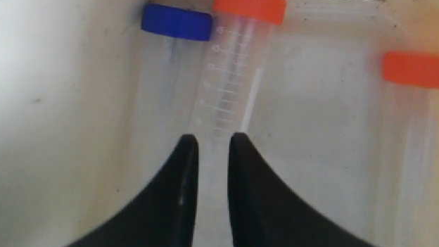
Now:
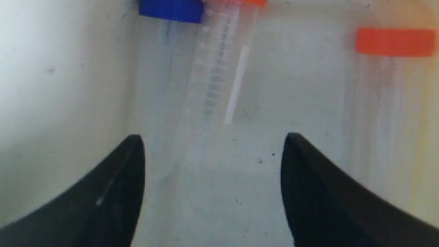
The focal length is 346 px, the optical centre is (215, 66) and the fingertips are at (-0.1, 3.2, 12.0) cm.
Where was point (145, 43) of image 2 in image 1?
[147, 61]
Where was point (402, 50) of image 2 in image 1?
[436, 81]
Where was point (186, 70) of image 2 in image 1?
[192, 93]
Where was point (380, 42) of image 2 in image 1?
[410, 70]
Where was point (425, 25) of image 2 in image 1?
out of view
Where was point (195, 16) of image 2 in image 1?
[204, 33]
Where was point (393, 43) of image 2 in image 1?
[427, 73]
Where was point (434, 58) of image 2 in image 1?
out of view
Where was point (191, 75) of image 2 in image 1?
[198, 100]
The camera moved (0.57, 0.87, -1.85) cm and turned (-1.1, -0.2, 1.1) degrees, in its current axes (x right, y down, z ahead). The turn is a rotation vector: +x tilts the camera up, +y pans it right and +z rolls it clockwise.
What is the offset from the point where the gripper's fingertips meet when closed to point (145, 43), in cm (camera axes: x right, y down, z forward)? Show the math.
Same point in image 1: (147, 61)
Lens distortion: small
With the camera's turn undone = (147, 61) rotated by (1.1, 0.2, -1.1) degrees = (148, 56)
Disparity in y = 56 − 43 = 13 px
Pixels from centre = 56 − 66 = -10 px
Depth = (focal length × move down − pixels from centre × move ahead) / disparity = (346 × 0.87 − (-10) × (-1.85)) / 13 = (301.02 − 18.5) / 13 = 282.52 / 13 = 21.7 cm
Right of the camera = (x − centre x) × depth / focal length = (145 − 215) × 21.7 / 346 = -4.4 cm
Down from the camera = (y − centre y) × depth / focal length = (43 − 66) × 21.7 / 346 = -1.4 cm
From the fingertips = (right, down, depth) − fingertips = (-4.4, -1.4, 21.7) − (-0.1, 3.2, 12.0) = (-4.3, -4.6, 9.7) cm
Between the fingers? no
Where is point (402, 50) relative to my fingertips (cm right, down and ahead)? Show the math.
Same point in image 1: (436, 81)
Lens distortion: small
With the camera's turn undone = (436, 81) rotated by (1.1, 0.2, -1.1) degrees = (438, 70)
Disparity in x = 438 − 402 = 36 px
Pixels from centre = 438 − 215 = 223 px
Depth = (focal length × move right − pixels from centre × move ahead) / disparity = (346 × 0.57 − 223 × (-1.85)) / 36 = (197.22 − (-412.55)) / 36 = 609.77 / 36 = 16.9 cm
Right of the camera = (x − centre x) × depth / focal length = (402 − 215) × 16.9 / 346 = 9.1 cm
Down from the camera = (y − centre y) × depth / focal length = (50 − 66) × 16.9 / 346 = -0.8 cm
From the fingertips = (right, down, depth) − fingertips = (9.1, -0.8, 16.9) − (-0.1, 3.2, 12.0) = (9.2, -4.0, 4.9) cm
Between the fingers? no
